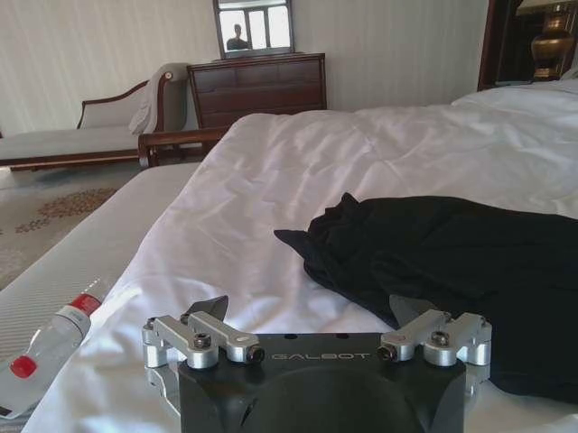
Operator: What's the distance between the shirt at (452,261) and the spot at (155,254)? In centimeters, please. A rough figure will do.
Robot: 37
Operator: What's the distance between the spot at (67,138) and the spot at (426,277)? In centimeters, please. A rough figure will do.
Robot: 354
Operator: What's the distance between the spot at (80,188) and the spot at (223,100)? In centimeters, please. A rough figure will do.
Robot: 142
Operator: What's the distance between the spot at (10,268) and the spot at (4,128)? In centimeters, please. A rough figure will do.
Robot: 258
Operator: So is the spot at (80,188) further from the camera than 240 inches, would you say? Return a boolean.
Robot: false
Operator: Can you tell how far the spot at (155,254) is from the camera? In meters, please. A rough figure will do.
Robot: 0.46
